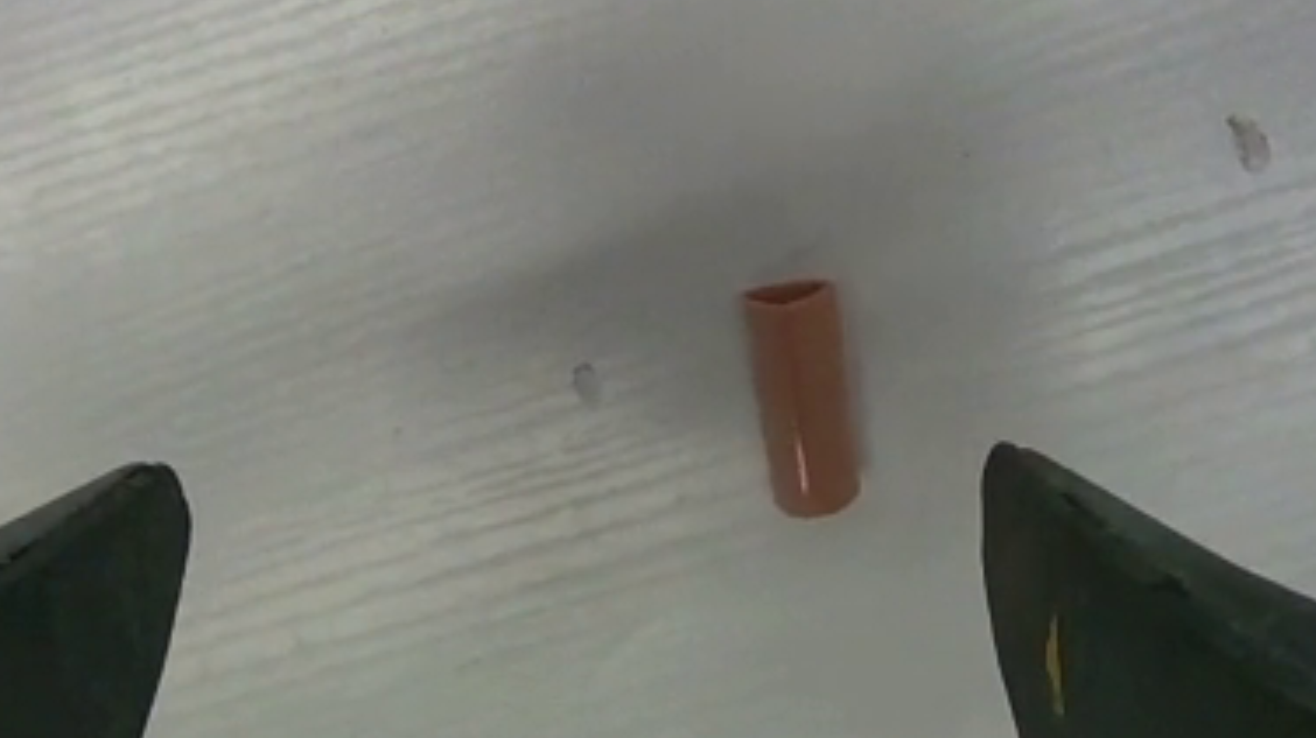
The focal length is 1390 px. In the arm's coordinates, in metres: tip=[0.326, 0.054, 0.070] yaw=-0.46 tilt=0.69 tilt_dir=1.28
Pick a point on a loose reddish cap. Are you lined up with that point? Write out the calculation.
Loose reddish cap: pixel (796, 393)
Where the gripper would land if lowered vertically: (632, 385)
Gap right in the image ≈ 0.022 m
Gap up in the image ≈ 0.001 m
Image right, in the arm's axes = (cos(yaw), sin(yaw)) = (cos(-0.46), sin(-0.46)) = (0.896, -0.444)
Image up, in the arm's axes = (-sin(yaw), cos(yaw)) = (0.444, 0.896)
Move = gap right × image right + gap up × image up = 0.022 × (0.896, -0.444) + 0.001 × (0.444, 0.896) = (0.020, -0.009) m
Goal = tip + move = (0.326, 0.054) + (0.020, -0.009) = (0.346, 0.045) m
Length of the move = √(0.020² + (-0.009)²) = 0.022 m
Lined up (within 0.02 m)? 0.022 ≥ 0.02, so no
